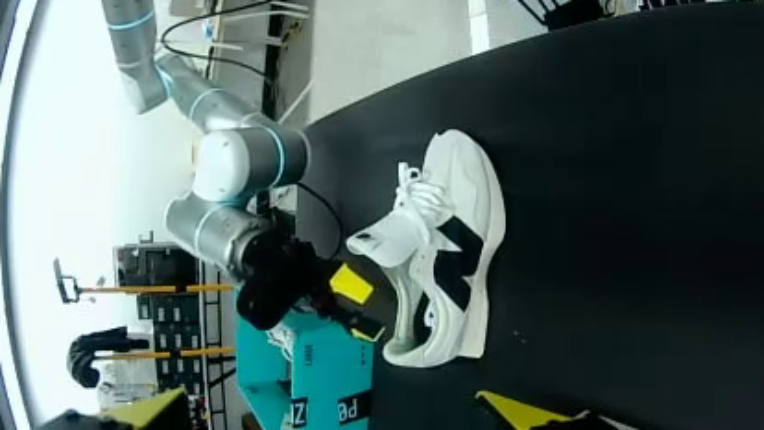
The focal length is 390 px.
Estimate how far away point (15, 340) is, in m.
2.628
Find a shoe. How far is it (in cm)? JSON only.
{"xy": [441, 233], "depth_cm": 42.3}
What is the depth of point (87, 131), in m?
2.728
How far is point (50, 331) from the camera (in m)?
2.790
